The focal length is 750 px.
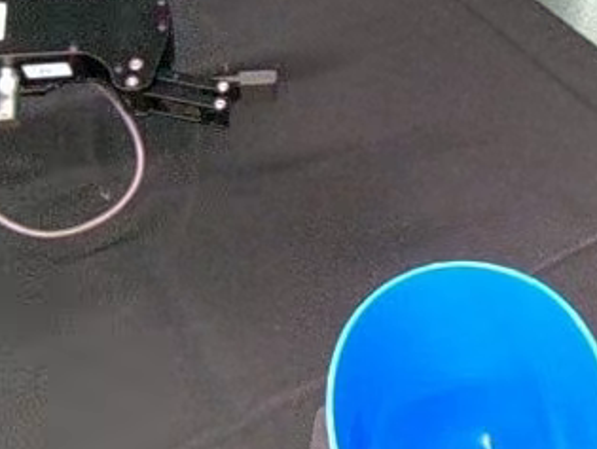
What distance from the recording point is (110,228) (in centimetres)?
45.8

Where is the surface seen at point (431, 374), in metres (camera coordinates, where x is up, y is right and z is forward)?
(-0.037, 0.033, 0.182)

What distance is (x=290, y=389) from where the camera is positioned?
0.370 metres

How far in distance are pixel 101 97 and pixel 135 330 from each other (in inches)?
8.14

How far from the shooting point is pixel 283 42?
57.2 cm

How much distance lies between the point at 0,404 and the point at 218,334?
0.106 m

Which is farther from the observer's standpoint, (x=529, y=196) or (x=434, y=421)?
(x=529, y=196)

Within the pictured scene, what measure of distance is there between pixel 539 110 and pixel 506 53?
7.0 cm

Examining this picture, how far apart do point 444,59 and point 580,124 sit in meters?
0.116

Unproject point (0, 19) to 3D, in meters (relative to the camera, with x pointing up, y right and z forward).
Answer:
(0.099, -0.141, 0.380)

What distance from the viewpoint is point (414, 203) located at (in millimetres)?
444

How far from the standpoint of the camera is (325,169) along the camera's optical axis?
18.58 inches

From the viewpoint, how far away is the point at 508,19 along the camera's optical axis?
0.566 m

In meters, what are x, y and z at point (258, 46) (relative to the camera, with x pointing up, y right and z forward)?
(0.135, -0.029, 0.571)

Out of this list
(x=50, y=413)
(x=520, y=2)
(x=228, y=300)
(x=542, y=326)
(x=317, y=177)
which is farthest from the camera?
(x=520, y=2)

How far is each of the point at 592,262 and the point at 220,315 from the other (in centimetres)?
20.4

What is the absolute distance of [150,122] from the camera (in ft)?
1.710

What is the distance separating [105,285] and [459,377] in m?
0.285

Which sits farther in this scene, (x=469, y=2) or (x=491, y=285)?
(x=469, y=2)

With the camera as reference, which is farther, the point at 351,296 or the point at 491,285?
the point at 351,296

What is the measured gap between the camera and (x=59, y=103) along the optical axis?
1.790 feet

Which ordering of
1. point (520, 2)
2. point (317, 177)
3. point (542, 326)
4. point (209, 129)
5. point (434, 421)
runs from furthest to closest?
point (520, 2) > point (209, 129) > point (317, 177) > point (434, 421) > point (542, 326)

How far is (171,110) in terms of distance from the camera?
381 millimetres
